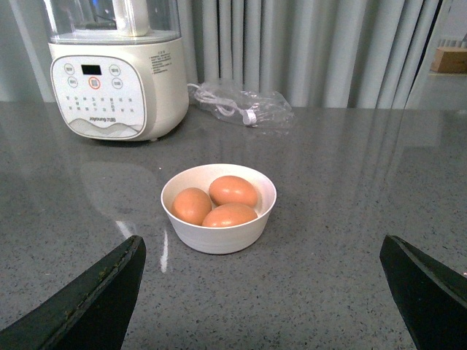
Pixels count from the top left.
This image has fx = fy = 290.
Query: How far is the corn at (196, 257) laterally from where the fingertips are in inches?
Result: Not in frame.
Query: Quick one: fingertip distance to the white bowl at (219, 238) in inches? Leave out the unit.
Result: 6.6
